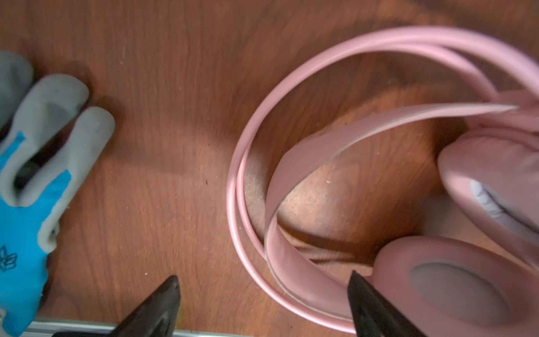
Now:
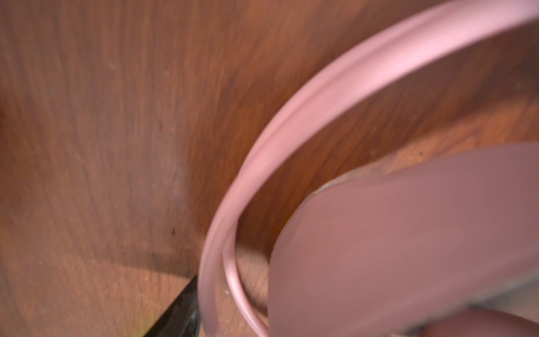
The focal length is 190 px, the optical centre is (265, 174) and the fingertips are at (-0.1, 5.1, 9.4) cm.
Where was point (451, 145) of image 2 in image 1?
[362, 117]
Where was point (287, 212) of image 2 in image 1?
[275, 163]
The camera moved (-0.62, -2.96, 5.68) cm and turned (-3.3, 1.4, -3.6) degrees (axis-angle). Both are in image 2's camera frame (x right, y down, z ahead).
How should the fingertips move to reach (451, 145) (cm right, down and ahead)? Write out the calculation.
Same point in image 1: (362, 117)
Lens distortion: small
Corrected for the turn = (362, 117) rotated by (3.3, -1.4, 3.6) degrees = (362, 112)
Disparity in x = 362 - 451 = -89 px
Pixels from centre = 362 - 265 = 97 px
Depth = (focal length · move right - pixels from centre · move ahead) / disparity = (190 · (-0.62) - 97 · 5.68) / (-89) = (-117.8 - 550.96) / (-89) = -668.76 / (-89) = 7.5 cm
Right of the camera = (x - centre x) · depth / focal length = (451 - 265) · 7.5 / 190 = 7.3 cm
Down from the camera = (y - centre y) · depth / focal length = (145 - 174) · 7.5 / 190 = -1.1 cm
Offset = (right, down, depth) - fingertips = (7.3, -1.1, 7.5) - (-0.1, 5.1, 9.4) = (7.4, -6.2, -1.9) cm
Is that point where the fingertips would close? no
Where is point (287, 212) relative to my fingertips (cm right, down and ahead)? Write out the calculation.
Same point in image 1: (275, 163)
Lens distortion: small
Corrected for the turn = (275, 163) rotated by (3.3, -1.4, 3.6) degrees = (271, 153)
Disparity in y = 153 - 212 = -59 px
Pixels from centre = 153 - 174 = -21 px
Depth = (focal length · move down - pixels from centre · move ahead) / disparity = (190 · (-2.96) - (-21) · 5.68) / (-59) = (-562.4 - (-119.28)) / (-59) = -443.12 / (-59) = 7.5 cm
Right of the camera = (x - centre x) · depth / focal length = (287 - 265) · 7.5 / 190 = 0.9 cm
Down from the camera = (y - centre y) · depth / focal length = (212 - 174) · 7.5 / 190 = 1.5 cm
Offset = (right, down, depth) - fingertips = (0.9, 1.5, 7.5) - (-0.1, 5.1, 9.4) = (1.0, -3.6, -1.9) cm
Is that point where the fingertips would close? no
